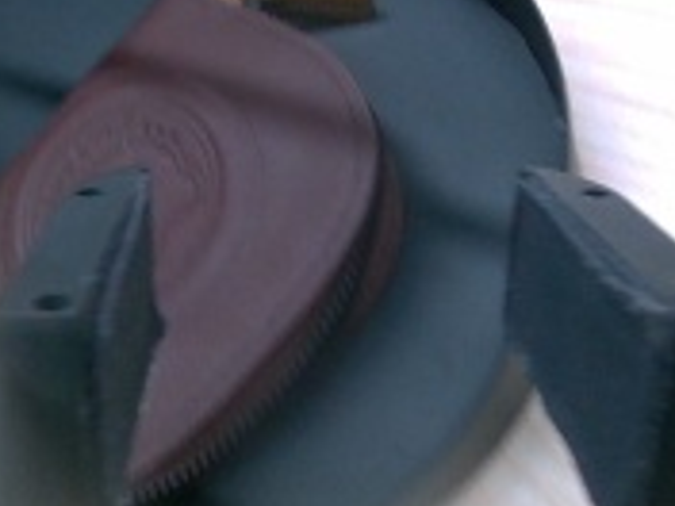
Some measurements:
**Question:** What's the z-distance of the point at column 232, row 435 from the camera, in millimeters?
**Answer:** Roughly 161 millimeters from the viewpoint.

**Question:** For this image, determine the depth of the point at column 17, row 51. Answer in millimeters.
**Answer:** Roughly 233 millimeters.

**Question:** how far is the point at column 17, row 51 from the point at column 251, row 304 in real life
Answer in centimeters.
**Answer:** About 13.1 centimeters.

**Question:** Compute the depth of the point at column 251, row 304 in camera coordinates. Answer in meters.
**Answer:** That's 0.153 meters.

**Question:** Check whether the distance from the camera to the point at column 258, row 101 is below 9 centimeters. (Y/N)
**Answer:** N.

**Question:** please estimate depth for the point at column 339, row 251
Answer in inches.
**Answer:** The camera is 5.9 inches from the point at column 339, row 251.

